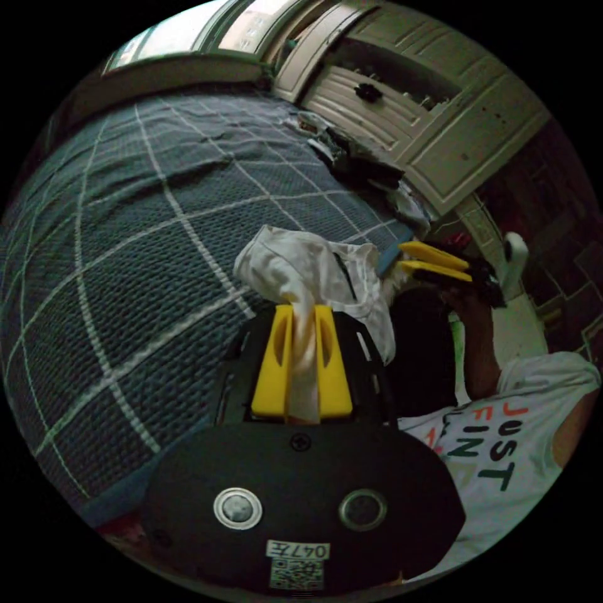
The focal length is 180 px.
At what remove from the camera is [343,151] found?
1.533 ft

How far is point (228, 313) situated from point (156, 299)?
9.2cm

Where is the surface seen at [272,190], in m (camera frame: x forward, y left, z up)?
(0.346, 0.070, 0.260)

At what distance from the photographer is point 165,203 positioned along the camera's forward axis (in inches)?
8.57

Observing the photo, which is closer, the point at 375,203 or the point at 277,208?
the point at 277,208

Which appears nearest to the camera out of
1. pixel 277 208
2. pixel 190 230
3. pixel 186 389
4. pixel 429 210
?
pixel 186 389

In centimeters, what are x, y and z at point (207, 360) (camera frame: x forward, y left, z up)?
(17.1, 10.5, -5.9)

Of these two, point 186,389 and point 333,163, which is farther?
point 333,163

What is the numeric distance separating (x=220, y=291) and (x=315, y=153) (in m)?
0.715

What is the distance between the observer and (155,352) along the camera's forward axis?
147 mm

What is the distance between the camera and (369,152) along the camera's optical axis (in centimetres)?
48.5

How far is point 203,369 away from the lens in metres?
0.166

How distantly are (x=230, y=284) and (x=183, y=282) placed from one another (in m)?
0.062

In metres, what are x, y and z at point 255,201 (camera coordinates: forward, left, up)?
(0.308, 0.095, 0.208)

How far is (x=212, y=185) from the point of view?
0.912 ft

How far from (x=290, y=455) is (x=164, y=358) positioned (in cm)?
18.1

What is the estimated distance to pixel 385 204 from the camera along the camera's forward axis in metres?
0.643

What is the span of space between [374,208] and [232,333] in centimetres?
63.8

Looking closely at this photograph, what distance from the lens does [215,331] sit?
188 mm

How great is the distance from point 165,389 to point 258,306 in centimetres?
14.9

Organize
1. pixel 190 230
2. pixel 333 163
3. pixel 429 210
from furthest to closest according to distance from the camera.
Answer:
1. pixel 429 210
2. pixel 333 163
3. pixel 190 230

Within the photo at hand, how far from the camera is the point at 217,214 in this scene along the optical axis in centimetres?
25.7

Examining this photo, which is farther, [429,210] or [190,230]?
[429,210]
